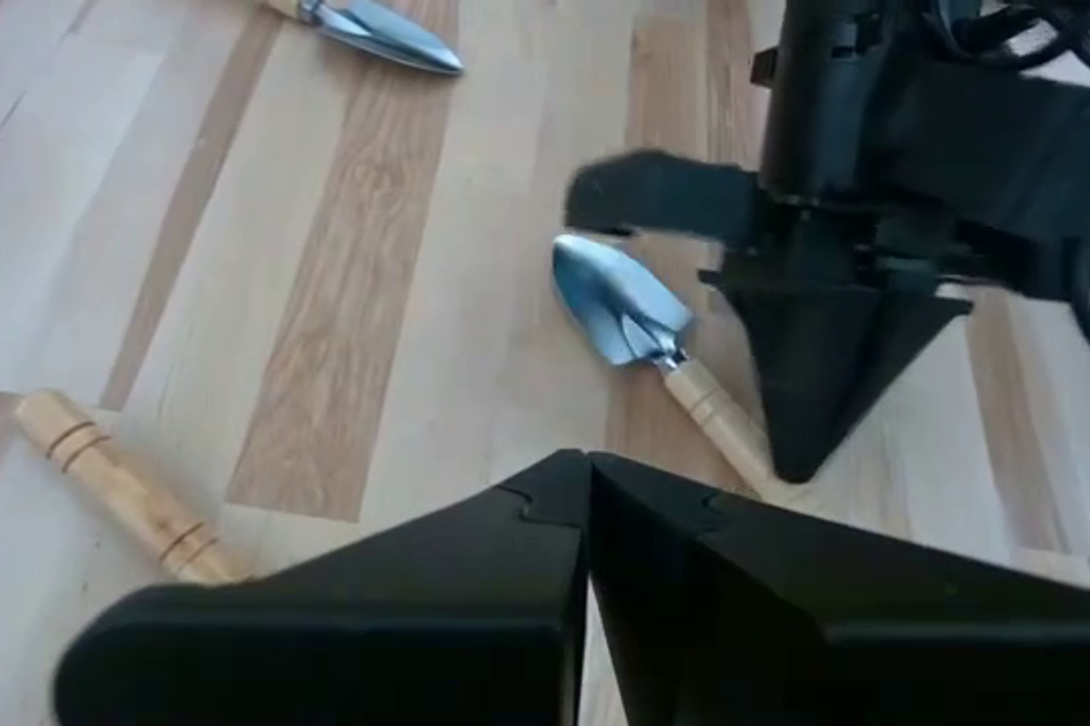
**Question:** Tell me the actual length of the silver trowel blade at column 633, row 320. Answer in metres. No need to be exact. Return JSON.
**Answer:** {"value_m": 0.07}

**Question:** Can you tell me whether the wooden handle at column 180, row 538 or the silver trowel blade at column 633, row 320 is closer to the camera? Return JSON.
**Answer:** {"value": "wooden handle"}

